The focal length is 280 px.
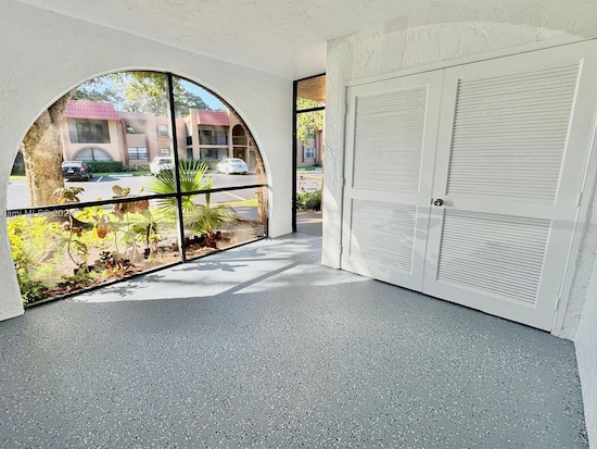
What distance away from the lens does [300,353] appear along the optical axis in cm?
206

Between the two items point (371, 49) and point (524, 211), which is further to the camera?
point (371, 49)

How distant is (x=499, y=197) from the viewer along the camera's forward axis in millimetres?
2354

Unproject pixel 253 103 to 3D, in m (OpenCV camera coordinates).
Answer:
(-0.66, -1.73, 3.98)

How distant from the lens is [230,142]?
4.04 m

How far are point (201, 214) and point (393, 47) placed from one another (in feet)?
9.73

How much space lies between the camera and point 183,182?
3510 mm

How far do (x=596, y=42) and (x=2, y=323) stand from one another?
4.81 metres

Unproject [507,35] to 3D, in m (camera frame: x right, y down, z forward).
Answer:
(1.53, -1.39, 2.14)

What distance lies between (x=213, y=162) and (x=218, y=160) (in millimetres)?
103

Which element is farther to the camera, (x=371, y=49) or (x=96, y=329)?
(x=371, y=49)

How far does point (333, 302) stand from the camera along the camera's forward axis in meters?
2.76

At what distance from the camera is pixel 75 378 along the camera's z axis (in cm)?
175

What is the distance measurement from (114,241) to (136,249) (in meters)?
0.28

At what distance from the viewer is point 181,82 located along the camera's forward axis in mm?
3235

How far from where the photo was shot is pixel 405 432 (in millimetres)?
1514

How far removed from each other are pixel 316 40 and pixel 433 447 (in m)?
3.36

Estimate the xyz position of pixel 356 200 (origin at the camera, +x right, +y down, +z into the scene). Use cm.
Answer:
(62, -27, 316)

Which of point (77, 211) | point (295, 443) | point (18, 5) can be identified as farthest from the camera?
point (77, 211)

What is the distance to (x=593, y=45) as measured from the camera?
1.91m

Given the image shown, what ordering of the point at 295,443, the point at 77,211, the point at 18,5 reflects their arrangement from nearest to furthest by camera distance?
the point at 295,443, the point at 18,5, the point at 77,211

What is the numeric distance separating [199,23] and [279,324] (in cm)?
275

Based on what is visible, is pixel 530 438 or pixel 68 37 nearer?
pixel 530 438
